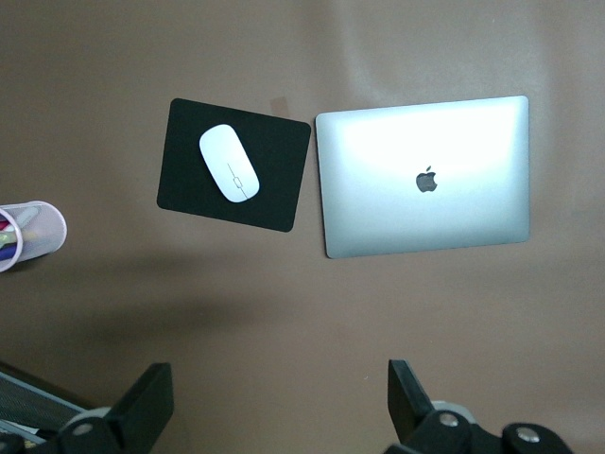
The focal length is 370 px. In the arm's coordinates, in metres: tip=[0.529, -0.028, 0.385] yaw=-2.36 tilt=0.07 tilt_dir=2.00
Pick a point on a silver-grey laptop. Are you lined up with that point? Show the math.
Silver-grey laptop: at (427, 177)
Where the gripper would land: (305, 232)
Offset right in the image ≈ 0.179 m
Offset up in the image ≈ 0.078 m
Image right, in the arm's axes = (cos(yaw), sin(yaw)) = (cos(-2.36), sin(-2.36)) = (-0.710, -0.704)
Image up, in the arm's axes = (-sin(yaw), cos(yaw)) = (0.704, -0.710)
Move = offset right × image right + offset up × image up = 0.179 × (-0.710, -0.704) + 0.078 × (0.704, -0.710) = (-0.072, -0.181) m
Goal = tip + move = (0.529, -0.028) + (-0.072, -0.181) = (0.457, -0.209) m
Distance to move = √((-0.072)² + (-0.181)²) = 0.195 m
Lined up (within 0.02 m)? 0.195 ≥ 0.02, so no
